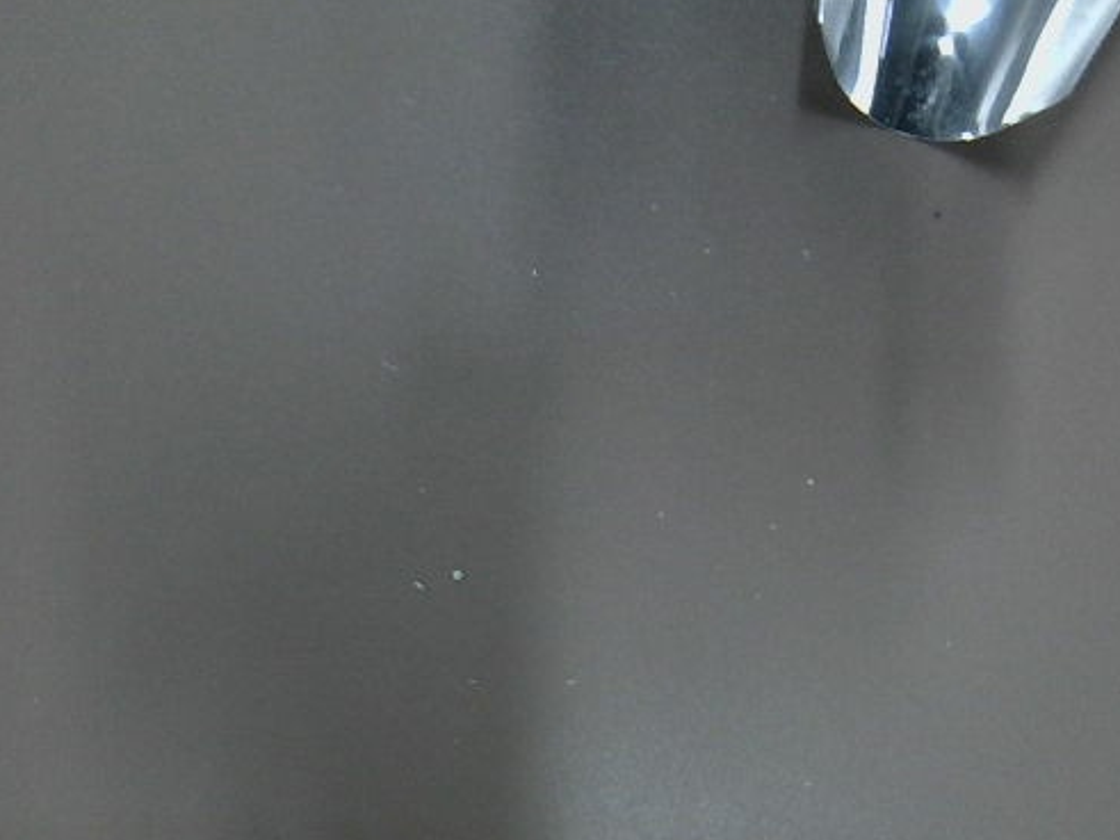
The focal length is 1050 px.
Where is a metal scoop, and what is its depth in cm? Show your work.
Location: (938, 60)
Endpoints: (831, 61), (1089, 61)
Size in the image = 1089 - 831 = 258 px
Physical size ≈ 6.9 cm
Distance from the camera = focal length · physical size / size in the image = 1050 · 6.9 / 258 = 28.1 cm
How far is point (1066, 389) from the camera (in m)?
0.301
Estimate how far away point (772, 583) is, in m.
0.304
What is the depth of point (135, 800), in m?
0.303
